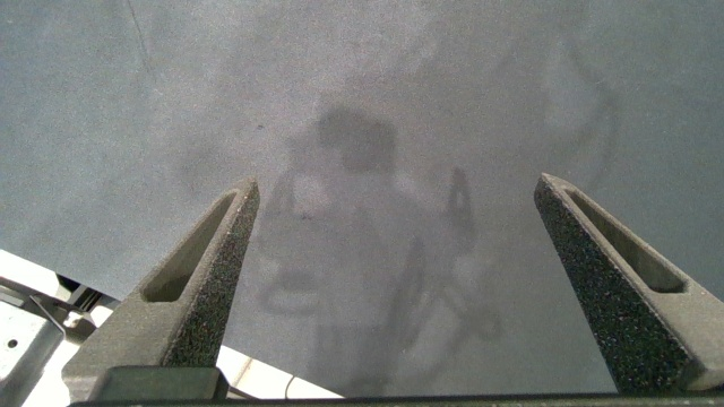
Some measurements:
* **depth to pixel (686, 346):** 0.066 m
* **pixel (585, 58) camera distance:** 0.209 m
* **3D distance between pixel (596, 217) and pixel (585, 58):** 0.152 m
